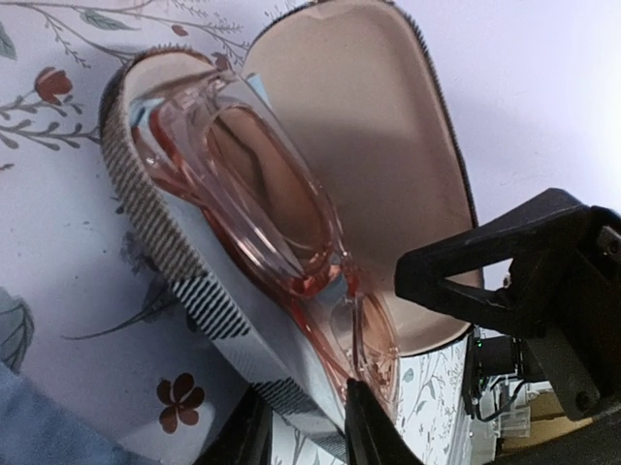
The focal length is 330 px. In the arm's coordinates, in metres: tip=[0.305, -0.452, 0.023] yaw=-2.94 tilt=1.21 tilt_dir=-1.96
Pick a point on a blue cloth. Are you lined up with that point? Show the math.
Blue cloth: pixel (74, 446)
Going straight down, the gripper lands at: (308, 395)
Error right in the picture ≈ -0.064 m
Error up in the picture ≈ -0.017 m
Picture right, in the arm's axes = (cos(yaw), sin(yaw)) = (cos(-2.94), sin(-2.94)) = (-0.980, -0.200)
Picture up, in the arm's axes = (-sin(yaw), cos(yaw)) = (0.200, -0.980)
Move = error right × picture right + error up × picture up = -0.064 × (-0.980, -0.200) + (-0.017) × (0.200, -0.980) = (0.059, 0.029) m
Target = tip + move = (0.305, -0.452) + (0.059, 0.029) = (0.364, -0.423) m
Distance to move = √(0.059² + 0.029²) = 0.066 m
Lined up (within 0.02 m)? 0.066 ≥ 0.02, so no
